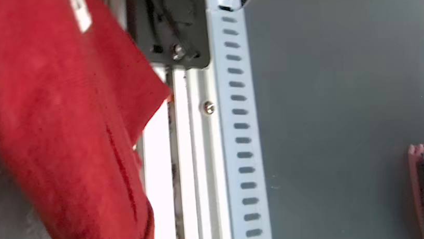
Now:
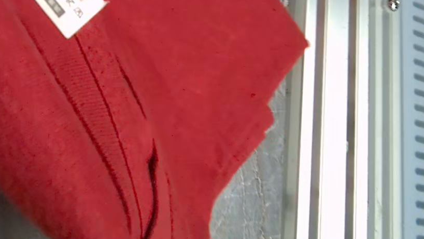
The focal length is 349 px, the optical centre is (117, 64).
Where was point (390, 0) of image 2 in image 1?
[206, 104]
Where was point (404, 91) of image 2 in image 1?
[229, 190]
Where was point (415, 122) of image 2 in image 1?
[243, 217]
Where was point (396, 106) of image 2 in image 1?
[223, 208]
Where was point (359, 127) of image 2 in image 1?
out of view
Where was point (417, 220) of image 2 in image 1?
out of view
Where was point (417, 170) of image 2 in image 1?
out of view
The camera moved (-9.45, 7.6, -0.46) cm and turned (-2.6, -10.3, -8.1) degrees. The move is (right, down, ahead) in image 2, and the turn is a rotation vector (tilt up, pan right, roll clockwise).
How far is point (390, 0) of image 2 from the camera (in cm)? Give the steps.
Match in image 1: (206, 104)
Lens distortion: small, but non-square pixels can throw off triangulation
Estimated depth ≈ 26.8 cm
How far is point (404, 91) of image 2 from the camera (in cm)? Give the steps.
Match in image 1: (229, 190)
Lens distortion: small, but non-square pixels can throw off triangulation
Estimated depth ≈ 26.4 cm
